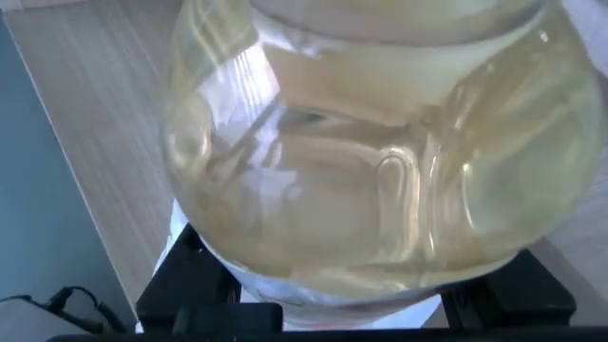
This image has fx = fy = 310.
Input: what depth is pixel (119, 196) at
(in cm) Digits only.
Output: 34.6
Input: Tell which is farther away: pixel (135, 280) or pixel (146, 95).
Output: pixel (146, 95)
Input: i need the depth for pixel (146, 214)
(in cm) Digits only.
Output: 34.5
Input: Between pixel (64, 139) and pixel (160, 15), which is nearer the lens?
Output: pixel (64, 139)
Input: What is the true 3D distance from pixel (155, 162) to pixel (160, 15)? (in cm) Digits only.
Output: 28.8
